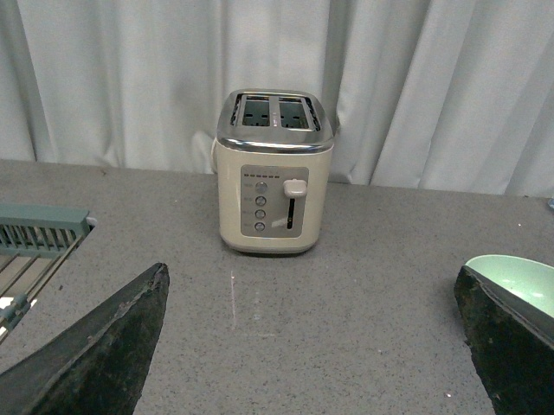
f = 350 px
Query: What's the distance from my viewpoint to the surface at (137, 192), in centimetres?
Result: 65.7
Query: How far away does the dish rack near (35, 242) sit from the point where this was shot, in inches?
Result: 23.6
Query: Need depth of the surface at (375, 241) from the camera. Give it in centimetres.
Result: 56.5
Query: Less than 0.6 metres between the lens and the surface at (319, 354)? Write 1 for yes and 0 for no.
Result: 1
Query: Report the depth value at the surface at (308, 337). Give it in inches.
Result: 15.8
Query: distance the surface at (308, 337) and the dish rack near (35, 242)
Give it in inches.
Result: 20.1
